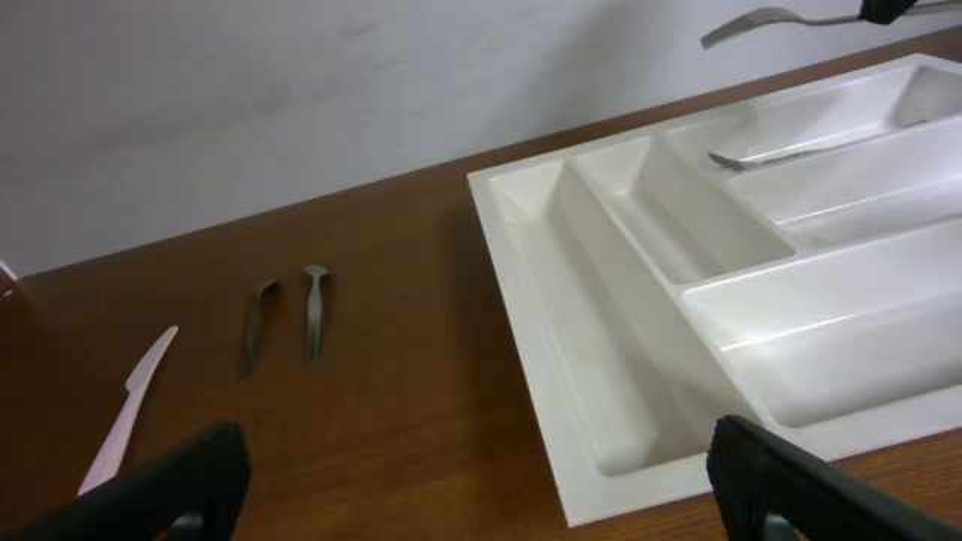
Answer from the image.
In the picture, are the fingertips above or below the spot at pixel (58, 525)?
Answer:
above
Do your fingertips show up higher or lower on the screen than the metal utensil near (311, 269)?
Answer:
lower
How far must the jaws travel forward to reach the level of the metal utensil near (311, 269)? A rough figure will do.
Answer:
357 millimetres
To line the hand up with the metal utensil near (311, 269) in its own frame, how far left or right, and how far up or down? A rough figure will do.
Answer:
left 167 millimetres, down 135 millimetres
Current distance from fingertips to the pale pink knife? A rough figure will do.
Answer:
362 millimetres
